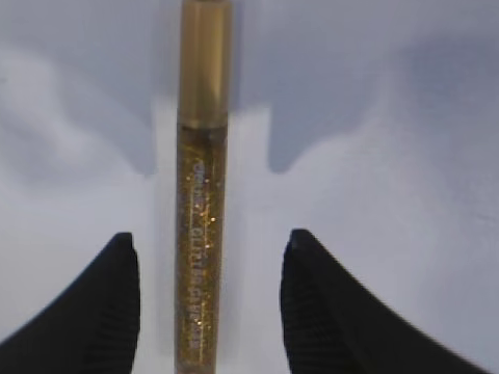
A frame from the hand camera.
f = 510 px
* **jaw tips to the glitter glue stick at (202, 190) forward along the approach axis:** 2.4cm
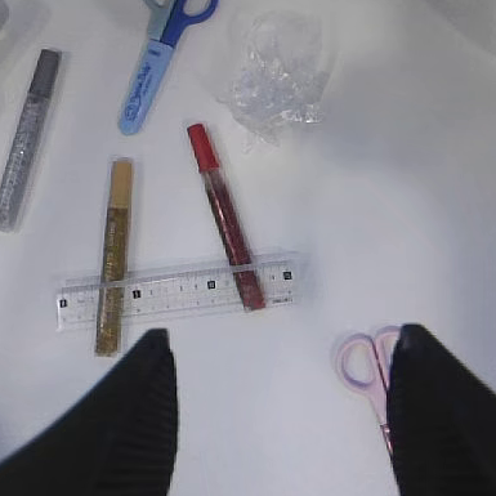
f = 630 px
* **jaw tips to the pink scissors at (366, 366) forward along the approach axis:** 22.2cm
